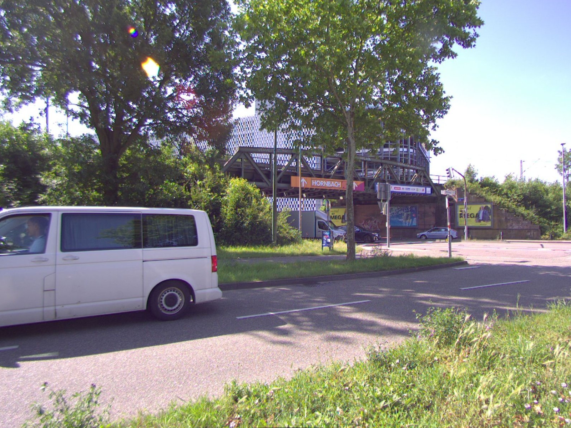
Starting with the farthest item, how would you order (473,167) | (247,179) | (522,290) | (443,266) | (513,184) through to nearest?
(473,167) > (513,184) > (247,179) > (443,266) > (522,290)

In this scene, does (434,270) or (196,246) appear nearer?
(196,246)

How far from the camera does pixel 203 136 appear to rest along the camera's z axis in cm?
1991

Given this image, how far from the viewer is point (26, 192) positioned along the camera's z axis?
18.7 meters

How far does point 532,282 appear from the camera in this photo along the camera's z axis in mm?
9280

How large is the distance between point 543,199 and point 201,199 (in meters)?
40.7

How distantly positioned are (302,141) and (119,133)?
1003cm

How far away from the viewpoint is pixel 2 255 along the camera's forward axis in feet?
16.1

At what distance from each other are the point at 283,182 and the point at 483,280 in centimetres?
2564

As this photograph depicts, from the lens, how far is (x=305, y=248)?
64.6 feet

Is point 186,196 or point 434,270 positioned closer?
point 434,270

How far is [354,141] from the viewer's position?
50.5ft

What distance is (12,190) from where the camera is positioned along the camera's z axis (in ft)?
60.8

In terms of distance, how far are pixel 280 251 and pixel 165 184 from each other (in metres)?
9.69

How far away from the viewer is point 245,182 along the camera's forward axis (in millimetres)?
28548

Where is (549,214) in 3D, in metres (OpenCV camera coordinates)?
(30.82, 0.06, 40.61)

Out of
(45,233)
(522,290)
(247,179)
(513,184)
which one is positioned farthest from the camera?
(513,184)

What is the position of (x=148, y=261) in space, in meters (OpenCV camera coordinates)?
(-2.23, 0.74, 5.76)

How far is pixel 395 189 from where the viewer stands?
4039cm

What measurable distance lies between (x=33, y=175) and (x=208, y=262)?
62.5 ft

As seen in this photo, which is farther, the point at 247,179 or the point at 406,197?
the point at 406,197

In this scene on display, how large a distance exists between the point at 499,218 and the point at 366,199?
637 inches

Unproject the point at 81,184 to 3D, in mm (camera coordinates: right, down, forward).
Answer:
(-10099, -1398, 17529)
